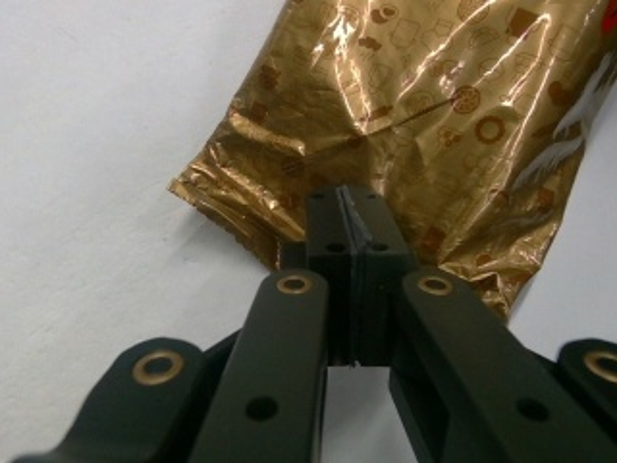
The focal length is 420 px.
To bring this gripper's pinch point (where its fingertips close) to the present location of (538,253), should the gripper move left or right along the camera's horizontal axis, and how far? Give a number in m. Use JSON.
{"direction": "right", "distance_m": 0.043}

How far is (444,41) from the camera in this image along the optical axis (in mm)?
98

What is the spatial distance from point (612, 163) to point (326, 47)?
98mm

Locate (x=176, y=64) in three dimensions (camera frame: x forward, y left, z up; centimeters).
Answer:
(14.3, 4.5, 5.7)

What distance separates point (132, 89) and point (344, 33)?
3.04 inches

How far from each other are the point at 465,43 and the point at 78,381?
122 mm

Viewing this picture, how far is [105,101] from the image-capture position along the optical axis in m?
0.14

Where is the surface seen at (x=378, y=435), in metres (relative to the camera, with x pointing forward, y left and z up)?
(0.098, -0.017, -0.048)

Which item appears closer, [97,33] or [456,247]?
[456,247]

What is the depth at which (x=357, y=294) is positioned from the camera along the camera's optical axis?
82 millimetres

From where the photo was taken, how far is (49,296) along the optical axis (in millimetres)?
109

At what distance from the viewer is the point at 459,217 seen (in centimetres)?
9.6

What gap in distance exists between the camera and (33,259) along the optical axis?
4.46 inches

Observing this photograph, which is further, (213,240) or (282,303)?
(213,240)

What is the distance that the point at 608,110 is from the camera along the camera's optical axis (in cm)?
13.7

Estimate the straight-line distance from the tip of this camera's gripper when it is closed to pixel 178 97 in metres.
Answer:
0.07

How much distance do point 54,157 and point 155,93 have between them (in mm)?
37

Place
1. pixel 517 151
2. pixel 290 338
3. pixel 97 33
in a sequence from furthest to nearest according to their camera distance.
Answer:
pixel 97 33 > pixel 517 151 > pixel 290 338

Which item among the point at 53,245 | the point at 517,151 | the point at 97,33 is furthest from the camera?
the point at 97,33

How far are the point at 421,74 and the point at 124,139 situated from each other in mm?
90

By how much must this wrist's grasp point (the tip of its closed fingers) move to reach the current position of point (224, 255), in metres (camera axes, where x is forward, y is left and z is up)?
(0.001, 0.033, -0.004)

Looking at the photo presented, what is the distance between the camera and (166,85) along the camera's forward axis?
13.9 centimetres

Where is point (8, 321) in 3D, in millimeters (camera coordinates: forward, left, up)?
(106, 76, -23)

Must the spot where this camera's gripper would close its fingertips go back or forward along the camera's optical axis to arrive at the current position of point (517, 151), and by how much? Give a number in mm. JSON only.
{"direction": "back", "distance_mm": 18}

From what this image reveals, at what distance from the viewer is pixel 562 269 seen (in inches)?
4.50

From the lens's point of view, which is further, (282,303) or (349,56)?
(349,56)

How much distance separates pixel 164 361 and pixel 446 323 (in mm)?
43
